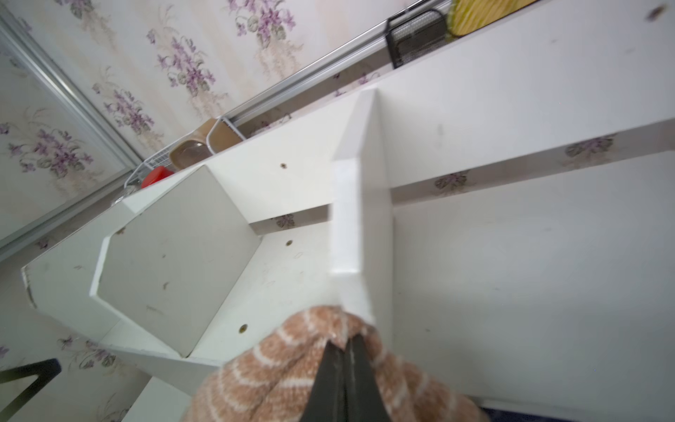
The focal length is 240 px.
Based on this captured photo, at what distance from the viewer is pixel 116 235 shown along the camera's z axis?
0.181 meters

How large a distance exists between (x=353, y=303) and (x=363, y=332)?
12 millimetres

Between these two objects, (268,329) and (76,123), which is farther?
(76,123)

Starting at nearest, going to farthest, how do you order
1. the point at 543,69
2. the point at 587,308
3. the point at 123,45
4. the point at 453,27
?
the point at 587,308
the point at 543,69
the point at 453,27
the point at 123,45

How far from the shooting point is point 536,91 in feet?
0.484

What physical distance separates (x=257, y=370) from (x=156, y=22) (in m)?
0.623

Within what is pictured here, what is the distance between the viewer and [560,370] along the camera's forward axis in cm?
10.4

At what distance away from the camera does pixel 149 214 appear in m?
0.201

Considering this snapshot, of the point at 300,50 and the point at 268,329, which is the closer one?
the point at 268,329

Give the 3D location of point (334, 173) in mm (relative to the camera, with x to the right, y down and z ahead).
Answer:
(-2, -12, 86)

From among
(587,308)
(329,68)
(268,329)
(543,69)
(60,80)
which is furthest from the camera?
(60,80)

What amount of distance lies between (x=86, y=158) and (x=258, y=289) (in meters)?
0.673

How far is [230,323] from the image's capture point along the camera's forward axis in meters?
0.220

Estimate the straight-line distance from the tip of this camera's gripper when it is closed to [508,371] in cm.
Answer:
8.4

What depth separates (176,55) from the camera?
483 millimetres

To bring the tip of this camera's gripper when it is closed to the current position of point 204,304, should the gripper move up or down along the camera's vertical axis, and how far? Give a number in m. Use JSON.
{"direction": "down", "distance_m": 0.035}

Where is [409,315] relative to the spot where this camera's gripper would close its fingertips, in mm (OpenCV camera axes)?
(45, 13, 57)

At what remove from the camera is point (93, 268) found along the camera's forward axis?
325 mm

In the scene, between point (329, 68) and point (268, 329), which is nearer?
point (268, 329)

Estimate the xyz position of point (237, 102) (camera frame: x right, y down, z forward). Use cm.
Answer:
(-22.1, -21.8, 51.4)

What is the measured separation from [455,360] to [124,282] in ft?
0.764

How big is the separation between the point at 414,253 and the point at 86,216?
2.498ft

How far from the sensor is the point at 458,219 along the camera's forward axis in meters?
0.195

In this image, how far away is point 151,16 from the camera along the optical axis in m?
0.450

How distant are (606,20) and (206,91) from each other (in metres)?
0.600

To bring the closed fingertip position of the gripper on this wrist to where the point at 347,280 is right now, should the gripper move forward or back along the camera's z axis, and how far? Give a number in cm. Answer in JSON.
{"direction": "back", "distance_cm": 1.8}

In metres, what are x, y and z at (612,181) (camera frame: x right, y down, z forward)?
(0.185, -0.018, 0.159)
